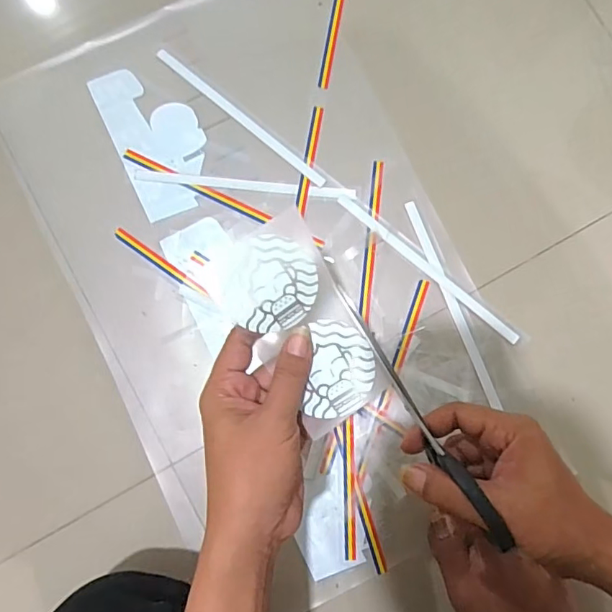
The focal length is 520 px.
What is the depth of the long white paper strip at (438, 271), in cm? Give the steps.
Opposite edges: (339, 196), (520, 340)
Actual size ≈ 22.8 cm
Size in pixels = sqrt((520 - 339)^2 + (340 - 196)^2) = 231 px
Distance from the camera = focal length * actual size / size in pixels = 520 * 22.8 / 231 = 51.3 cm
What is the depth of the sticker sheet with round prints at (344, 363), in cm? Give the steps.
Opposite edges: (245, 234), (349, 415)
Actual size ≈ 14.7 cm
Size in pixels = sqrt((349 - 245)^2 + (415 - 234)^2) = 209 px
Distance from the camera = focal length * actual size / size in pixels = 520 * 14.7 / 209 = 36.6 cm
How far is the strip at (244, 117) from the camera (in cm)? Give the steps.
Opposite edges: (157, 51), (324, 184)
Actual size ≈ 21.9 cm
Size in pixels = sqrt((324 - 157)^2 + (184 - 51)^2) = 213 px
Distance from the camera = focal length * actual size / size in pixels = 520 * 21.9 / 213 = 53.5 cm
